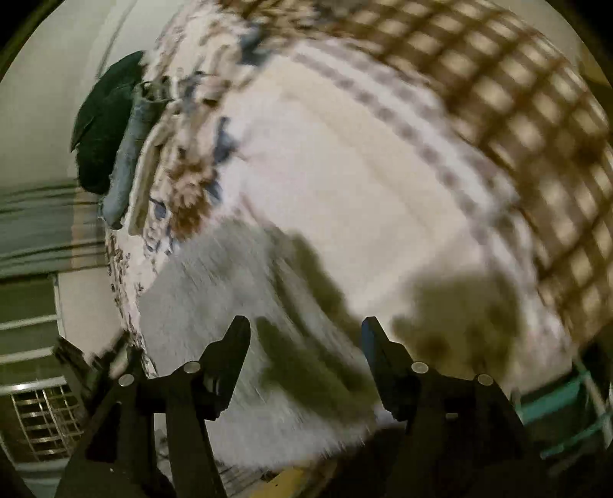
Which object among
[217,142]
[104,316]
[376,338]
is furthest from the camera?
[104,316]

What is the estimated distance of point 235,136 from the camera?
211 millimetres

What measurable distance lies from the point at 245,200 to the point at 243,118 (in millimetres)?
88

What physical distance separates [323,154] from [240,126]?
10.7 centimetres

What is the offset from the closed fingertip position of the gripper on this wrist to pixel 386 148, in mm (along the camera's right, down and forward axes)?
(53, -107, 3)

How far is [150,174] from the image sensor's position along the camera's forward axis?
0.357m

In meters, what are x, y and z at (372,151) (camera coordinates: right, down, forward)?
(0.046, -0.070, 0.138)

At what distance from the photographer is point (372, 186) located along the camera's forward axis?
14.5 centimetres

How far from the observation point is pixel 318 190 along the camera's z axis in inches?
6.64

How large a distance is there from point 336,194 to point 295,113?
79mm

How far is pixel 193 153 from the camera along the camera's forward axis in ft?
0.870

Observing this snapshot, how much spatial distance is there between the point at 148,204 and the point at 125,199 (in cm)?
5.6

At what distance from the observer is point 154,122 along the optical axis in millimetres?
285

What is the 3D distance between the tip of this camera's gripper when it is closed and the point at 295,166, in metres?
0.118

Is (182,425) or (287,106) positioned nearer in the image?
(182,425)

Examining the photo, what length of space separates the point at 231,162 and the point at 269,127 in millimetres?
58

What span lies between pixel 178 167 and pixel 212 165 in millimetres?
100

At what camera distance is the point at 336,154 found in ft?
0.504

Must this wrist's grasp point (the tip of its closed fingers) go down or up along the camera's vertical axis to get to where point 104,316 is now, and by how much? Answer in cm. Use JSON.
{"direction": "down", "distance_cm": 42.3}

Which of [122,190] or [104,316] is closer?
[122,190]

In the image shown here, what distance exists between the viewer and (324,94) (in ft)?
0.494

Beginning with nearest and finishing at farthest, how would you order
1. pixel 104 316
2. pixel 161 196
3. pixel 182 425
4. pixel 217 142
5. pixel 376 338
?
pixel 182 425, pixel 376 338, pixel 217 142, pixel 161 196, pixel 104 316

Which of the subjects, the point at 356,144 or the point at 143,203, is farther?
the point at 143,203

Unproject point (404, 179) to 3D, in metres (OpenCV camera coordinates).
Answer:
(0.064, -0.049, 0.131)

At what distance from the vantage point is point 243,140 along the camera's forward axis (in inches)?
8.07

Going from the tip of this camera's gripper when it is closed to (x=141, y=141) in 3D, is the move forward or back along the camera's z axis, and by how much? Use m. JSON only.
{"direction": "forward", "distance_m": 0.163}

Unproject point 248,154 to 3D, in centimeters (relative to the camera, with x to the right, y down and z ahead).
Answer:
(-5.1, -9.7, 20.3)
